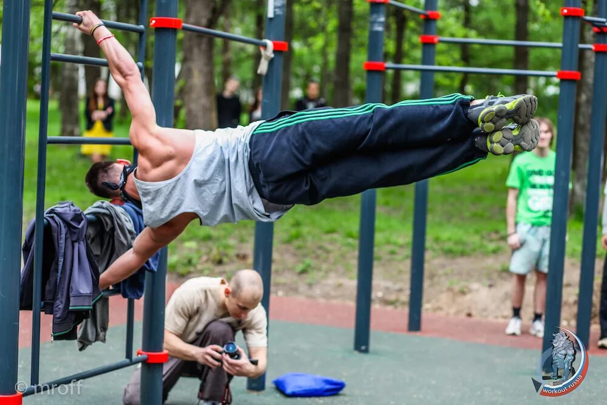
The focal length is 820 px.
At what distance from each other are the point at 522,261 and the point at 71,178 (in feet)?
27.8

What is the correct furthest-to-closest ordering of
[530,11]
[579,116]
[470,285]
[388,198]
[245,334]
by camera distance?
[530,11], [388,198], [579,116], [470,285], [245,334]

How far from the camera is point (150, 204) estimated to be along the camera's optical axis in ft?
11.6

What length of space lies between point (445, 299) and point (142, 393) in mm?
4403

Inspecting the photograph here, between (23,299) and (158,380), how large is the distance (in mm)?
937

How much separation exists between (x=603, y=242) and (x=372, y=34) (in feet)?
7.55

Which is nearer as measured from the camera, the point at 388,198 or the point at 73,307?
the point at 73,307

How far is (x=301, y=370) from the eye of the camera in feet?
18.3

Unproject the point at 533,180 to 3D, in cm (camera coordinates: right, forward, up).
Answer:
(184, 656, 18)

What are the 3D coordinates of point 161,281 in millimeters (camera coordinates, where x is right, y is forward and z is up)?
(-728, 4230, -405)

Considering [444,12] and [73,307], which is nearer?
[73,307]

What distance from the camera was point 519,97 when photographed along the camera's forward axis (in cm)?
327

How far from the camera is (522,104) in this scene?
324 cm

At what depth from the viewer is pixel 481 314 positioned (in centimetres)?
772

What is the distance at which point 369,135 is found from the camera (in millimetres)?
3426

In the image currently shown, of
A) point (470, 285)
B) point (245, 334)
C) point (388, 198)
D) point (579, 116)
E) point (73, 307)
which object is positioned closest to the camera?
point (73, 307)

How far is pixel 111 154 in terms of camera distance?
51.4 ft

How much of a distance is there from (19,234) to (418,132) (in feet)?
5.49

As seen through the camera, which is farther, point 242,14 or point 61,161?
point 242,14

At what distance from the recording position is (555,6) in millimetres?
14992

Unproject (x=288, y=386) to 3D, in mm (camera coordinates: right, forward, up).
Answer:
(-94, 5000, -1117)

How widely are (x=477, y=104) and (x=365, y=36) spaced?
20.1 metres

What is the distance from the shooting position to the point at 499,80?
29.5 metres
